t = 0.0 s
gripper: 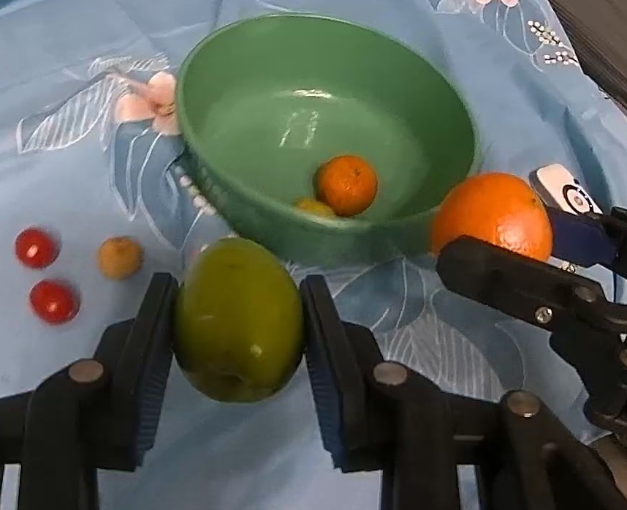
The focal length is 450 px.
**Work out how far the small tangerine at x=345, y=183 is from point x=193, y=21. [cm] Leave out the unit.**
26.5

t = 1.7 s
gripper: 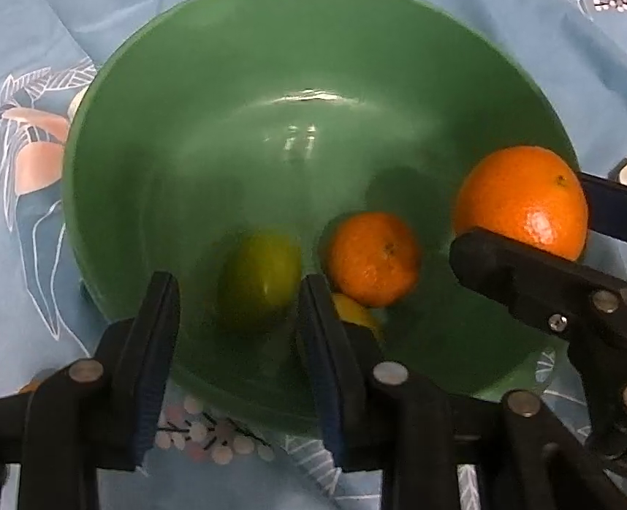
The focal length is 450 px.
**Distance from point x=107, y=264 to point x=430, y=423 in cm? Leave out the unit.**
11.4

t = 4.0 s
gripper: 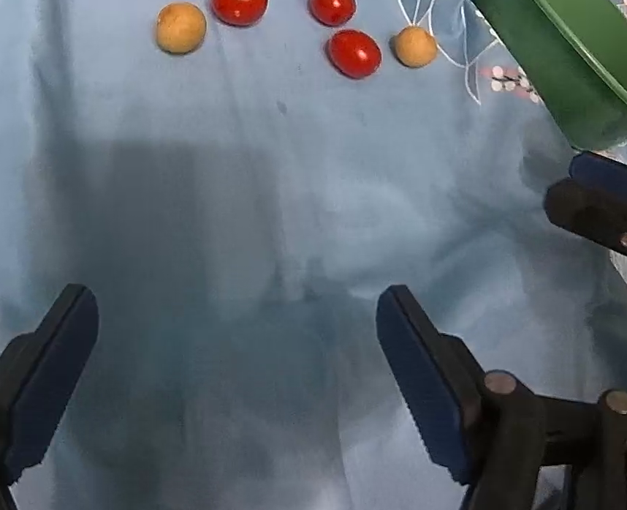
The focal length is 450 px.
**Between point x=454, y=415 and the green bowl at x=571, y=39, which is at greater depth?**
green bowl at x=571, y=39

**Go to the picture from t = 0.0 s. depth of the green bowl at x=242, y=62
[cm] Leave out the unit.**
31.9

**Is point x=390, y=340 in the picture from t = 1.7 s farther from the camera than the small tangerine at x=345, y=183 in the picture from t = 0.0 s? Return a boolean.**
False

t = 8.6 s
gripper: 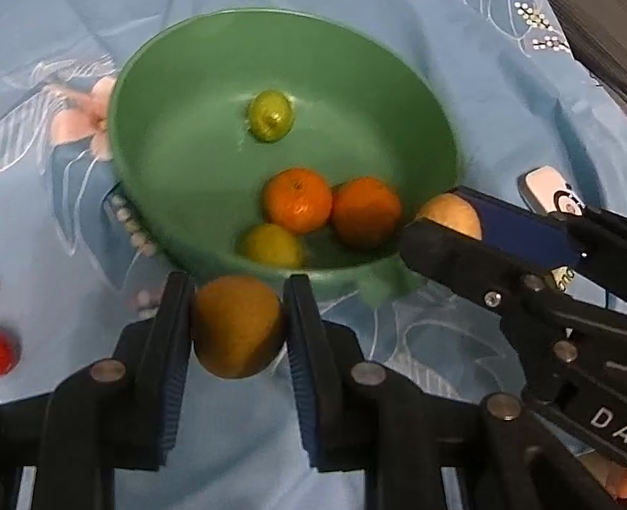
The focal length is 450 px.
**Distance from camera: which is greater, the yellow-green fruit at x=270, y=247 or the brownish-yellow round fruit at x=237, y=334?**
yellow-green fruit

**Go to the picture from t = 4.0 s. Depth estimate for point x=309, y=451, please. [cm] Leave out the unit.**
14.8

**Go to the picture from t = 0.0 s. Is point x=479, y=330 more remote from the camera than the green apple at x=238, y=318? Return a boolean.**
True

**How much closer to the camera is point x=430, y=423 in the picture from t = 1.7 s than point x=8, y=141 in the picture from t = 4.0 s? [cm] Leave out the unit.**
5.7

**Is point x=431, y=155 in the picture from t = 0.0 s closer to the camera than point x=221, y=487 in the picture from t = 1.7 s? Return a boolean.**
False

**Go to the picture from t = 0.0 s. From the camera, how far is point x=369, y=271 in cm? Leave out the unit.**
30.0

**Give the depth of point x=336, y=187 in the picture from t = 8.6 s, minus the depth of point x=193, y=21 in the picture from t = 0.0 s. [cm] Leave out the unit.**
-9.7

